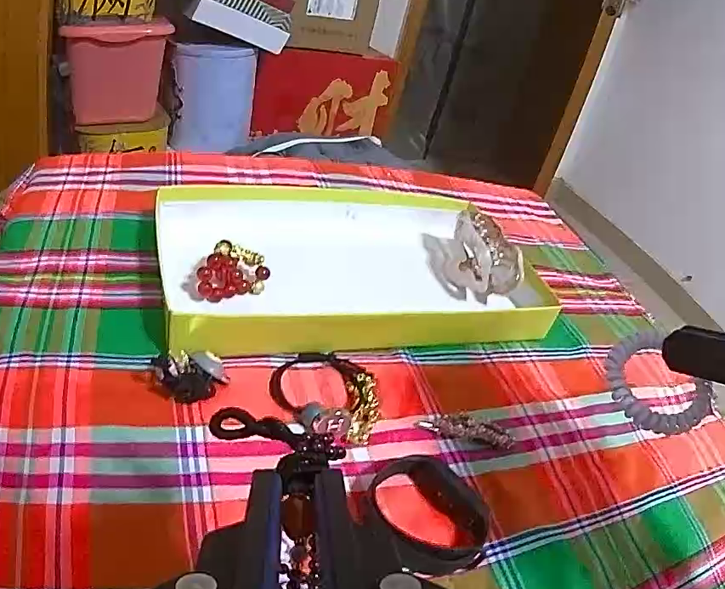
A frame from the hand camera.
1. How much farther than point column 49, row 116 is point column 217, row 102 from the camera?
31.3 centimeters
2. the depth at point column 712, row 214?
157.5 centimeters
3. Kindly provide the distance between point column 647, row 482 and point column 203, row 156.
47.1 centimeters
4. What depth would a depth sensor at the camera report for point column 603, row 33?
109.2 centimeters
